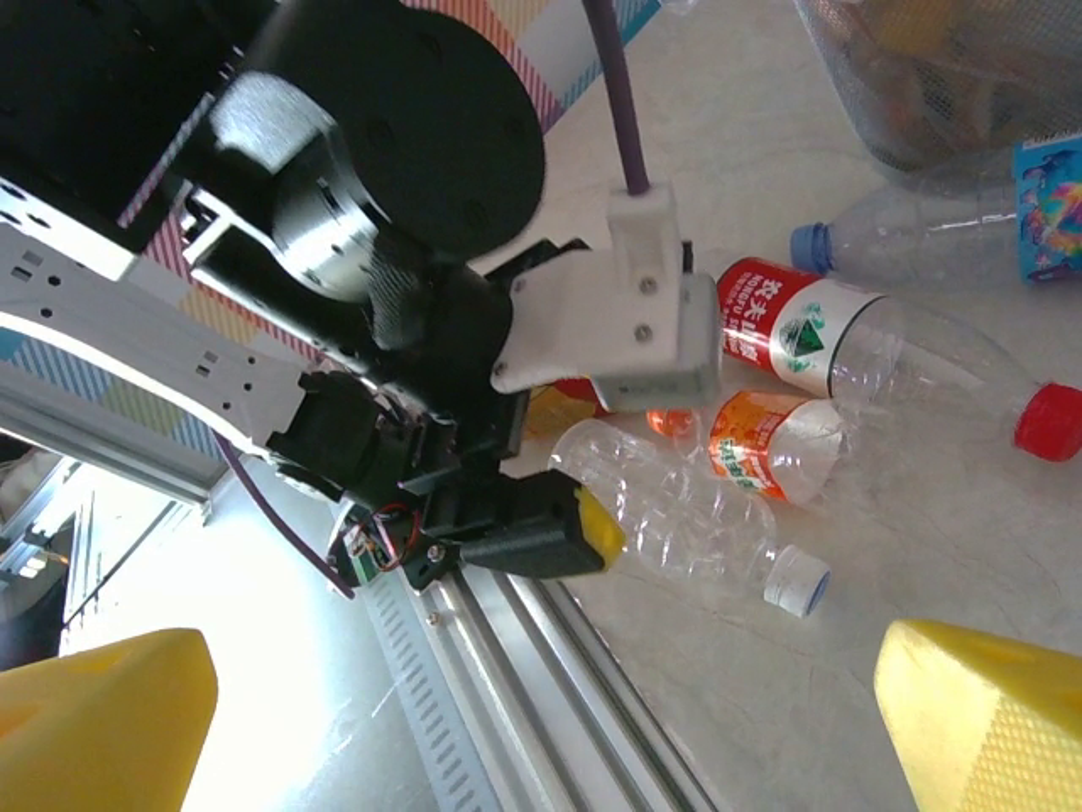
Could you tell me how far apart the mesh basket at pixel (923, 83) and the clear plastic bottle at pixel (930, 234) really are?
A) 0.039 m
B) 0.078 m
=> B)
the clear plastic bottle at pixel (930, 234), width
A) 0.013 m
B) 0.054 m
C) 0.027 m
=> B)
